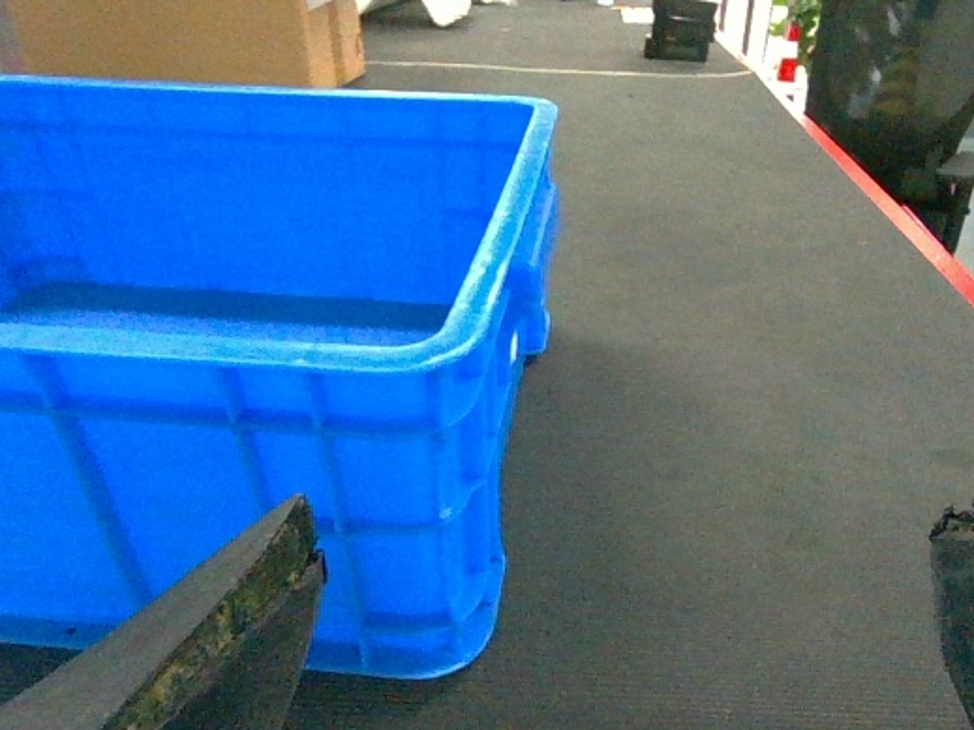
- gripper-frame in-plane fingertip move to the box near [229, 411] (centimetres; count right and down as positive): [-11.8, 7.0]
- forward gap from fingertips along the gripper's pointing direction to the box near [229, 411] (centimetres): 12.3
